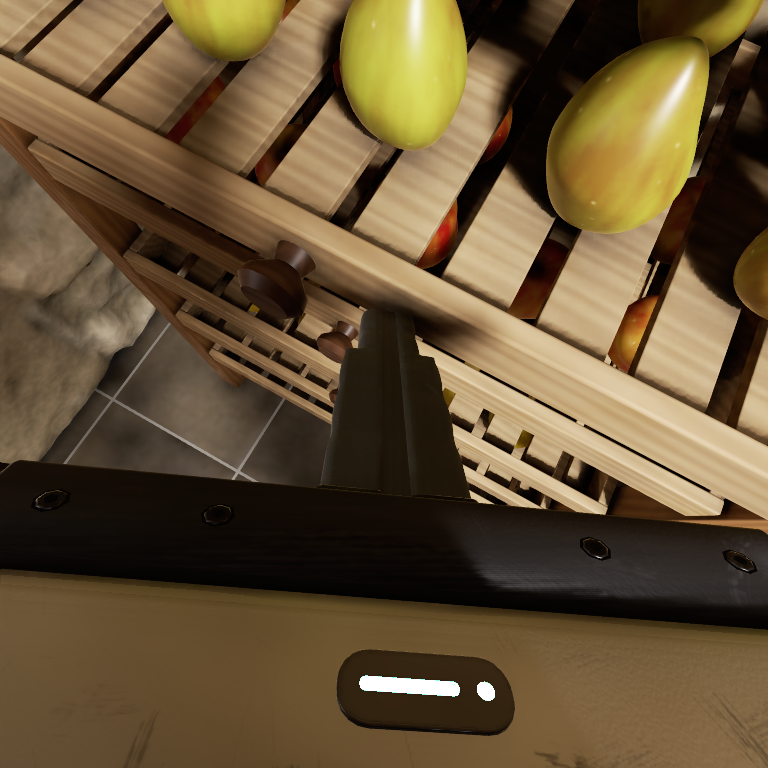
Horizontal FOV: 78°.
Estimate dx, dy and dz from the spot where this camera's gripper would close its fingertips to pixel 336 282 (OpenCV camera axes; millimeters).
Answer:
(-21, -24, 2)

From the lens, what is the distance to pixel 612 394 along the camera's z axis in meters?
0.176

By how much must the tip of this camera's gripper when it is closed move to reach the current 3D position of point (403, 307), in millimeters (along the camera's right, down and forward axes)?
(8, -11, -10)

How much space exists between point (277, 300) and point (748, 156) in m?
0.266

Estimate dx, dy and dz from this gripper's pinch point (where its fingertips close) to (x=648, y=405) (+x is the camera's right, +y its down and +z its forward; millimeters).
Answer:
(97, 29, -32)

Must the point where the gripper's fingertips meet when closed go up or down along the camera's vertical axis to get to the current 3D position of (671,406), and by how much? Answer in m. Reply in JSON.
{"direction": "down", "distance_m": 0.029}

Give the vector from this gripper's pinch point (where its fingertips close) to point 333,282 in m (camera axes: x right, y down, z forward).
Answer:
(-0.023, -0.024, 0.004)

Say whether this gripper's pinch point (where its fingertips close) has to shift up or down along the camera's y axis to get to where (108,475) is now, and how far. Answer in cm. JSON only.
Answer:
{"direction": "down", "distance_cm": 3.5}

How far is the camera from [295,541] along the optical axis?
0.068m

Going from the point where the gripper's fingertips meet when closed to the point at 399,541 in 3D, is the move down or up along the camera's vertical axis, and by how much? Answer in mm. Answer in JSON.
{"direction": "down", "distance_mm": 44}

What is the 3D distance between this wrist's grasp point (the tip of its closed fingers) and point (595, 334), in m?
0.100

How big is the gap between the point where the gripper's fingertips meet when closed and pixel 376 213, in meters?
0.070

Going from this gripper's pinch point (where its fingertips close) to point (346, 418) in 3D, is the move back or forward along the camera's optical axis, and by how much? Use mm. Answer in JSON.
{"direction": "back", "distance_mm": 87}

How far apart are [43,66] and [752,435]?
39.5cm

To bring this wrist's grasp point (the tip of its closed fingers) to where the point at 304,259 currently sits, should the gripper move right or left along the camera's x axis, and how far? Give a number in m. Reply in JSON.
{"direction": "left", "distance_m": 0.034}

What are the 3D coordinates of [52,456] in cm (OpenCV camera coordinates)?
(-70.6, 15.5, 101.0)

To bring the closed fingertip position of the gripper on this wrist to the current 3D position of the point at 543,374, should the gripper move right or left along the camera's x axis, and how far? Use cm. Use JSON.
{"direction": "right", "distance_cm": 6.3}

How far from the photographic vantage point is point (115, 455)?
1.018 metres

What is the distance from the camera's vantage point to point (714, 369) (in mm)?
221

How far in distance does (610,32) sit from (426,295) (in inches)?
8.98
